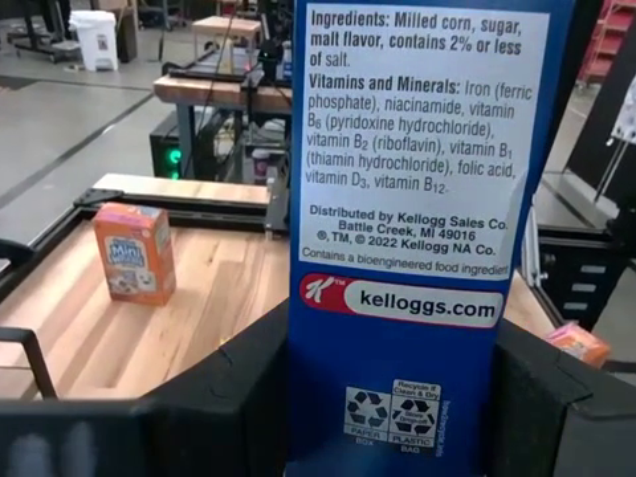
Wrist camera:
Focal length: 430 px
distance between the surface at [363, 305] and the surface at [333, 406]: 0.02 m
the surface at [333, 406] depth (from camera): 0.08 m
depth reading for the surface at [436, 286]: 0.07 m
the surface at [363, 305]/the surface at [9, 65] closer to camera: the surface at [363, 305]
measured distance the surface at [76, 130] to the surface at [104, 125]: 0.22 m
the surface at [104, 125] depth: 3.68 m
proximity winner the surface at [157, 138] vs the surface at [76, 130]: the surface at [157, 138]
